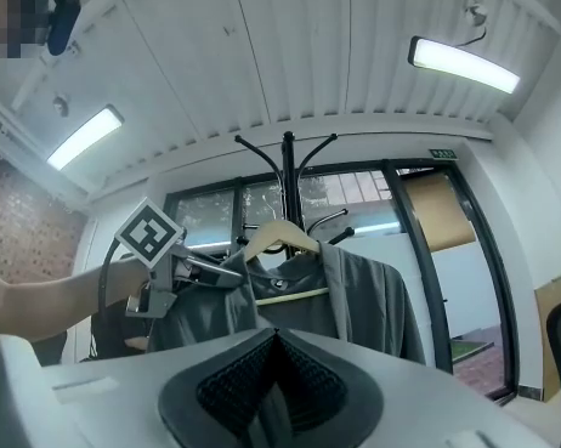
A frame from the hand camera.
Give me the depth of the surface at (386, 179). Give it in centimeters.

approx. 176 centimeters

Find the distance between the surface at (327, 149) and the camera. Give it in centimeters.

approx. 176 centimeters

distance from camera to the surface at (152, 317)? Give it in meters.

approx. 0.21 meters

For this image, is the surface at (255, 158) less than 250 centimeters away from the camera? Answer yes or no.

yes

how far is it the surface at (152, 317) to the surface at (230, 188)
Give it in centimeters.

approx. 193 centimeters

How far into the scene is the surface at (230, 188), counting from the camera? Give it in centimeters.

approx. 203 centimeters

